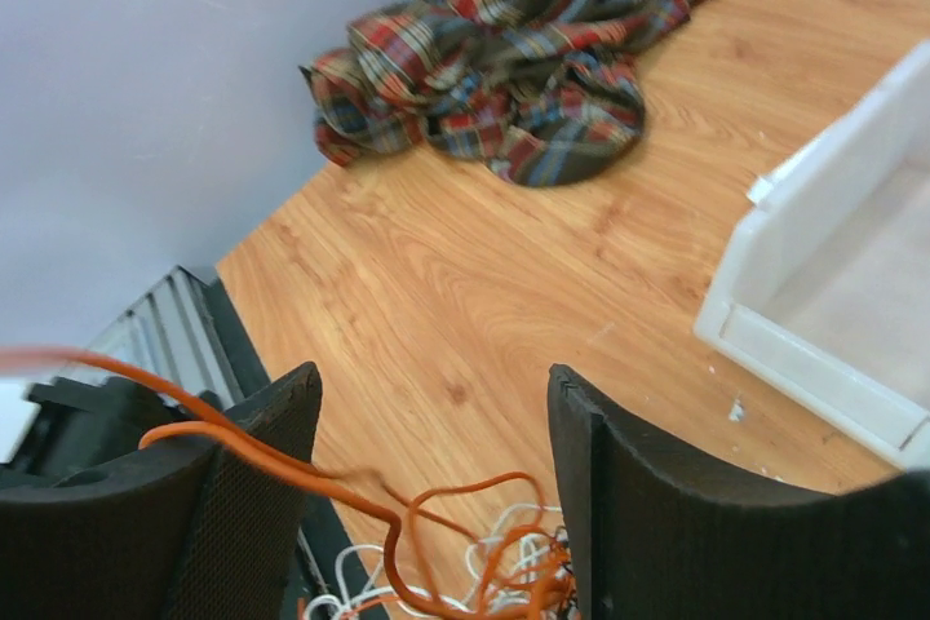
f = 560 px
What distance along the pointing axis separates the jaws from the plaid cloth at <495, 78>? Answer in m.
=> 0.356 m
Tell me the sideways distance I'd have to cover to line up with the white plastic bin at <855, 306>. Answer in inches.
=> right: 8.8 in
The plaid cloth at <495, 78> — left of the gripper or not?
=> nope
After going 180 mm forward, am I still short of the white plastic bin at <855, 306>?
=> nope
